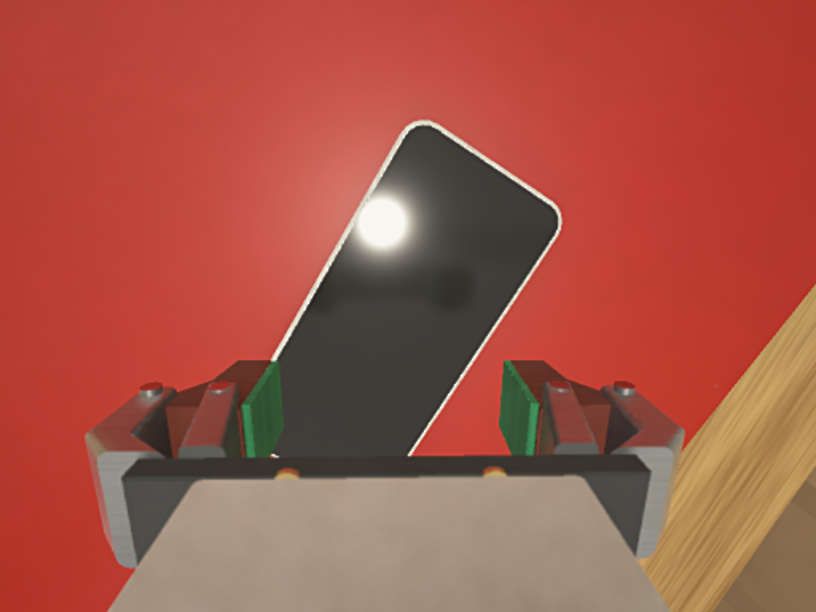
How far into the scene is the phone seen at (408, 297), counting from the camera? 7.3 inches
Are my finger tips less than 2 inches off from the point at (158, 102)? no
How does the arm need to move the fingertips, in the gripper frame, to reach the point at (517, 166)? 2.1 inches to the right, 2.6 inches up, 3.1 inches forward
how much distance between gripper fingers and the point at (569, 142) 5.2 inches
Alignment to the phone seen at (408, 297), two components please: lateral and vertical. 0.3 inches to the right, 0.4 inches up
